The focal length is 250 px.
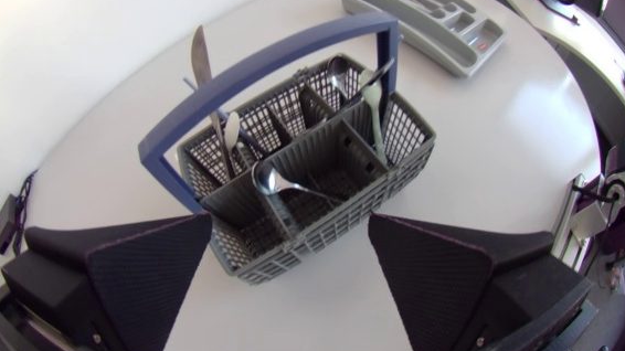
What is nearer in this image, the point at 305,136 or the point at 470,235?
the point at 470,235

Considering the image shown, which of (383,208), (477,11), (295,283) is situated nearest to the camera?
(295,283)

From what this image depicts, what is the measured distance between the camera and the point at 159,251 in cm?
6.1

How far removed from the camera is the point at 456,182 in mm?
311

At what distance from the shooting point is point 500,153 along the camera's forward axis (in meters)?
0.319

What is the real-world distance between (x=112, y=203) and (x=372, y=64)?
55.0 centimetres

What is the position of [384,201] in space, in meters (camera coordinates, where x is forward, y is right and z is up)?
(0.302, 0.090, -0.033)

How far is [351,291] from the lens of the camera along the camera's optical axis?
27.2 cm

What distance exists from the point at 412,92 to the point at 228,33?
0.451 meters

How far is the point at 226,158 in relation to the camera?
10.20 inches

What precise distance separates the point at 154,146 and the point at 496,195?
403 mm

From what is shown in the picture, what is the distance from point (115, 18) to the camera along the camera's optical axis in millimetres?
374

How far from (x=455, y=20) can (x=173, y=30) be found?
717 mm

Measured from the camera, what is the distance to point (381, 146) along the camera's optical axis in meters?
0.290

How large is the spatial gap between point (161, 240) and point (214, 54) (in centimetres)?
54.2

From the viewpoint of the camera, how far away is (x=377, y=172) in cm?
23.5

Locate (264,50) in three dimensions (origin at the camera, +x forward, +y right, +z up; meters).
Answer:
(0.134, -0.028, 0.075)

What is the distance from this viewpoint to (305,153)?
244 millimetres

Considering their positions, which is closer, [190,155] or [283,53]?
[283,53]

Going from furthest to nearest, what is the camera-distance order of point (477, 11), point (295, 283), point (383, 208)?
1. point (477, 11)
2. point (383, 208)
3. point (295, 283)

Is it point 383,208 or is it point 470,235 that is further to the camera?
point 383,208

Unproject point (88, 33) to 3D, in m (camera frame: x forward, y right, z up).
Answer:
(0.347, -0.539, 0.337)

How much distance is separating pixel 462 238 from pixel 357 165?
201 mm
